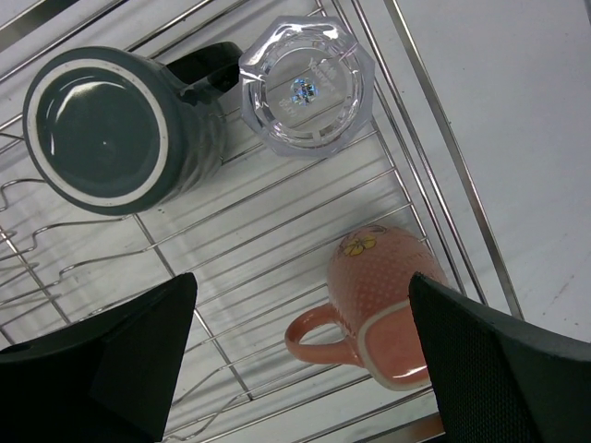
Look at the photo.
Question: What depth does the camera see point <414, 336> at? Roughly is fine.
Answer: 18 centimeters

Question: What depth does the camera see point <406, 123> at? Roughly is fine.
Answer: 28 centimeters

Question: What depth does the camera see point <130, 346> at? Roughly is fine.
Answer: 10 centimeters

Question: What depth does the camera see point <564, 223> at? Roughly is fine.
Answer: 30 centimeters

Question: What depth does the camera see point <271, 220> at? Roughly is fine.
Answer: 31 centimeters

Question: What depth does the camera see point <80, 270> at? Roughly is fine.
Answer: 32 centimeters

